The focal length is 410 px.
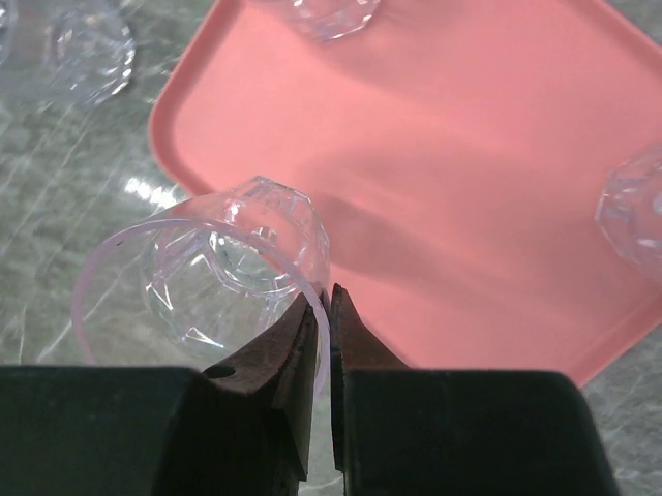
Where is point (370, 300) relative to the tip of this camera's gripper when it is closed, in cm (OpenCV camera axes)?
(2.6, 1.6, 11.2)

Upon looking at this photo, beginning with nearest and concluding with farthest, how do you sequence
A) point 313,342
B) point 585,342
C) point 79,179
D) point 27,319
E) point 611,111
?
point 313,342 → point 611,111 → point 585,342 → point 79,179 → point 27,319

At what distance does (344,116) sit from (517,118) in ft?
0.32

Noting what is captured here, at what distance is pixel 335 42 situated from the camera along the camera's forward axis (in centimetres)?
23.5

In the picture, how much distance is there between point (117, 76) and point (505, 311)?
0.29 meters

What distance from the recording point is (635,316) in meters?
0.23

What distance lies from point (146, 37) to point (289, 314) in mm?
241

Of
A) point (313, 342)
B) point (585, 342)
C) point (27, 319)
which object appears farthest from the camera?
point (27, 319)

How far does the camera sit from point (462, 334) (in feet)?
0.83

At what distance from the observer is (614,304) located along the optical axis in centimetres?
23.1

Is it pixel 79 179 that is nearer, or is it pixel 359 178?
pixel 359 178

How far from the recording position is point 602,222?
224 mm

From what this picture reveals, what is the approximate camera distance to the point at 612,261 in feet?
0.74

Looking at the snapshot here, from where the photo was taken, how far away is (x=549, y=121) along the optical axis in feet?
0.72

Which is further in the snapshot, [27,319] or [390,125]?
[27,319]

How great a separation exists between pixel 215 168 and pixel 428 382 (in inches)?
10.07

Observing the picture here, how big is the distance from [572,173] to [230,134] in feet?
0.67

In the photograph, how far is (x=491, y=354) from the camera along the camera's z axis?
0.25 meters

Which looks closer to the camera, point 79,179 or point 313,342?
point 313,342

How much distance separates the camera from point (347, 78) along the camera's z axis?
0.780 ft

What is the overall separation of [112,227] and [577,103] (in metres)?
0.31

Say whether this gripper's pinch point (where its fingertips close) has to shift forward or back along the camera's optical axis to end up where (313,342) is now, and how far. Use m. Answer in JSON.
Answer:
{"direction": "back", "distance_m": 0.041}

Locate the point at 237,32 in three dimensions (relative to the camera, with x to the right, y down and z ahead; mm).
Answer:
(-62, -129, 245)

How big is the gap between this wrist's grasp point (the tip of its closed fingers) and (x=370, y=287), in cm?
11.4

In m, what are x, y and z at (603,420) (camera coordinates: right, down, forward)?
(0.164, 0.108, 0.249)

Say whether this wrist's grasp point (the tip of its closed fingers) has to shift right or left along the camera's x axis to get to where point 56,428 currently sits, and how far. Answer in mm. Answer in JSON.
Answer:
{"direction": "left", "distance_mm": 16}

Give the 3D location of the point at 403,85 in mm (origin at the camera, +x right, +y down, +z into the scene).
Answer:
(37, -92, 232)
